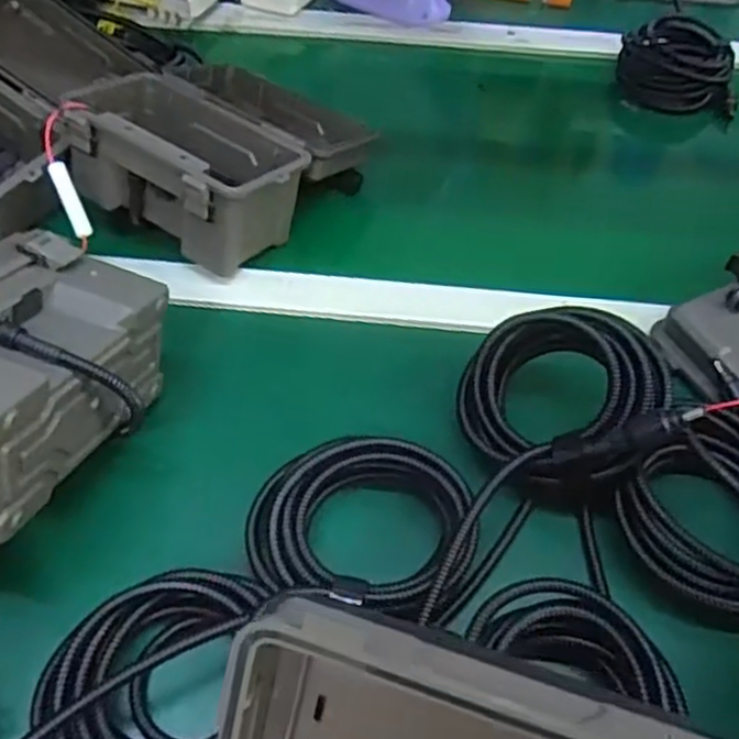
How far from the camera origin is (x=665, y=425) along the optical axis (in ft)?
1.388

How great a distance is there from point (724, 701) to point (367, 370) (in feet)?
1.006

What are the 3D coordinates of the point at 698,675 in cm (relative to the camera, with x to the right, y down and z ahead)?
(18.7, 17.4, 44.7)

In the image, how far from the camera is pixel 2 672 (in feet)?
1.390

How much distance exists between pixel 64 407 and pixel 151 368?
0.286 ft

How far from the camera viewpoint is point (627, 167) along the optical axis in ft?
3.553

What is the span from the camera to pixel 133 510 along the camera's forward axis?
0.508m

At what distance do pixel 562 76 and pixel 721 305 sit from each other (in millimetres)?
583

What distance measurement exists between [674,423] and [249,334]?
0.287 meters

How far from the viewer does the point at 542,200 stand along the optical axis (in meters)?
1.100

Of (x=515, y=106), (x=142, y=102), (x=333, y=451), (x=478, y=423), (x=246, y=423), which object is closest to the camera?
(x=333, y=451)

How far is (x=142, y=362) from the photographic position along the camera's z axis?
48.3 centimetres

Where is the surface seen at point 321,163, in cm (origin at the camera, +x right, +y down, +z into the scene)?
(-3.8, -16.4, 62.7)

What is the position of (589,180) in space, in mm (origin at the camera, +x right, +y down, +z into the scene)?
(306, -262, 1092)

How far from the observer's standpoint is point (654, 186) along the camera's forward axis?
1.081 m

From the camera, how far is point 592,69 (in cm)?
103.5

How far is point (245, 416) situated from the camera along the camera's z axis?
55.6cm

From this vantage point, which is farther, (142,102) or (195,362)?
(142,102)

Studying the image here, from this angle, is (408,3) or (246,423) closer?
(246,423)

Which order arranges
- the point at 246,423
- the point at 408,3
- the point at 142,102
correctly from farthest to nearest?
the point at 408,3 → the point at 142,102 → the point at 246,423

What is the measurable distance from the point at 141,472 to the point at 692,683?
0.357m

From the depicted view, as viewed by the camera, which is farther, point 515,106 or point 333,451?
point 515,106

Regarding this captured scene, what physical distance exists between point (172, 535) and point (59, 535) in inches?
2.89
